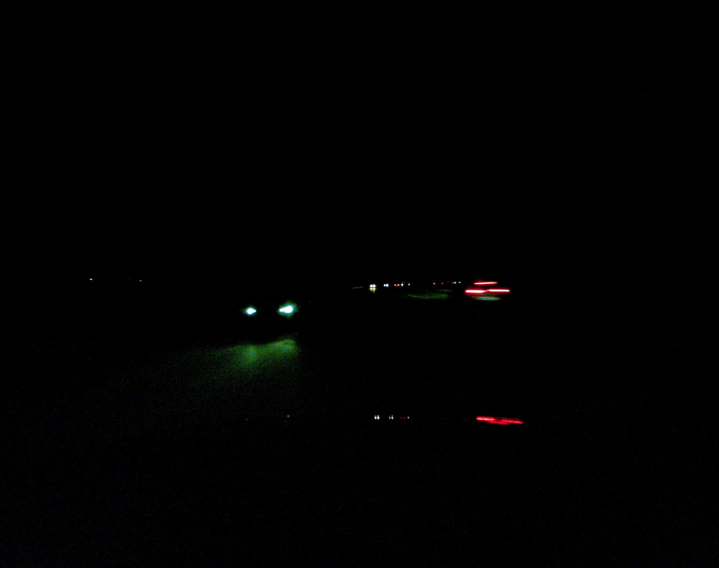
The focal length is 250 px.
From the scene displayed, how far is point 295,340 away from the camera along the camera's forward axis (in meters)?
7.58

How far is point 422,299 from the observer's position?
20.5 metres

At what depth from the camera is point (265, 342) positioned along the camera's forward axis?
7.70 meters

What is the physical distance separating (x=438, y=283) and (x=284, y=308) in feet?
90.3

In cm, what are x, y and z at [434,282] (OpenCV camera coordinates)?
(985, -57, 3363)

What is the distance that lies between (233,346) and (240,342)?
0.52m

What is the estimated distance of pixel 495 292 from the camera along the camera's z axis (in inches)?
469

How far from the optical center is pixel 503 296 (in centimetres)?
1187

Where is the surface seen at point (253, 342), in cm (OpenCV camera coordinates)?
(-324, 169, 764)

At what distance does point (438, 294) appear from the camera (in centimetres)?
2554

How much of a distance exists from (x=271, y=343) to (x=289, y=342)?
0.53 meters

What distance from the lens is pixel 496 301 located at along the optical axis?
467 inches

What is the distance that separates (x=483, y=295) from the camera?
12360 mm

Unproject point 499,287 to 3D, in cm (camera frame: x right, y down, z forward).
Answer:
(663, 5, 1205)

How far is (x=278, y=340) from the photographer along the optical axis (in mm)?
7871
